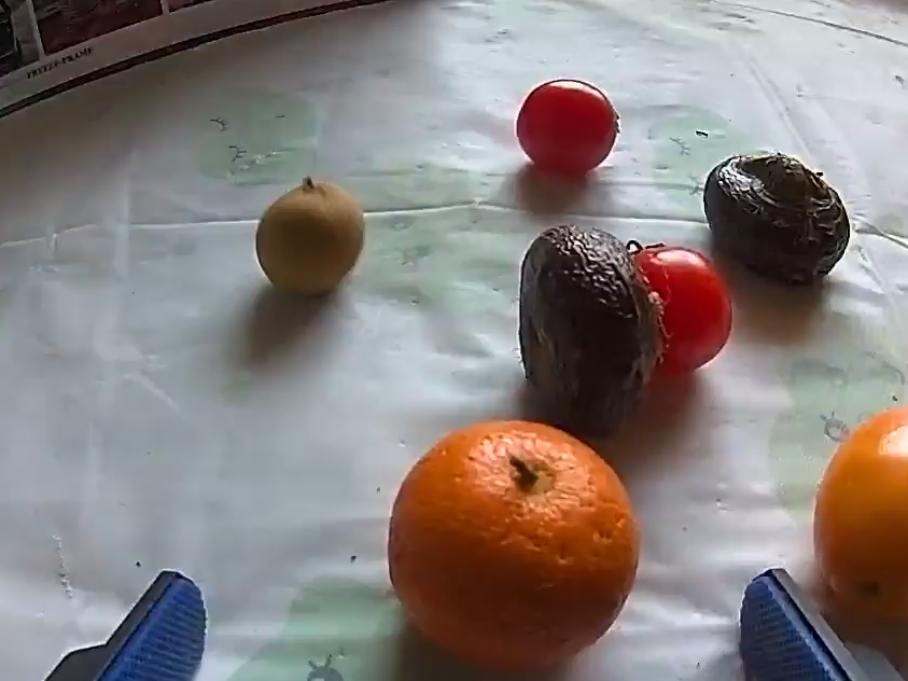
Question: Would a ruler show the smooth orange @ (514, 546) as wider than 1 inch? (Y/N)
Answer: Y

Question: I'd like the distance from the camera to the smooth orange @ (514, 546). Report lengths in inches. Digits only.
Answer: 3.5

